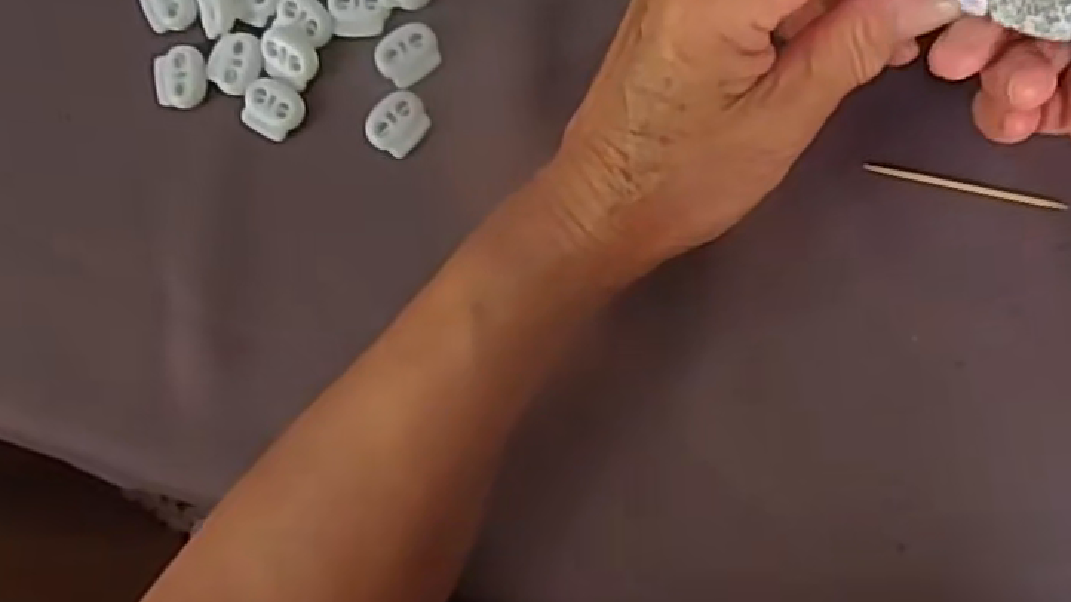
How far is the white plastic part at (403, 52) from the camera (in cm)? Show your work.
Opposite edges: (381, 75), (434, 32)
Actual size ~ 2.4 cm
Size in pixels = sqrt((434 - 381)**2 + (75 - 32)**2) = 68 px
Focal length ~ 930 px
Depth = focal length * actual size / size in pixels = 930 * 2.4 / 68 = 32.8 cm
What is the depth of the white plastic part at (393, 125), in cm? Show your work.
Opposite edges: (421, 99), (373, 147)
Actual size ~ 2.4 cm
Size in pixels = sqrt((421 - 373)**2 + (147 - 99)**2) = 68 px
Depth = focal length * actual size / size in pixels = 930 * 2.4 / 68 = 32.8 cm
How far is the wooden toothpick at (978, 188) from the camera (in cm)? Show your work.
Opposite edges: (863, 167), (1068, 208)
Actual size ~ 6.6 cm
Size in pixels = sqrt((1068 - 863)**2 + (208 - 167)**2) = 209 px
Depth = focal length * actual size / size in pixels = 930 * 6.6 / 209 = 29.4 cm
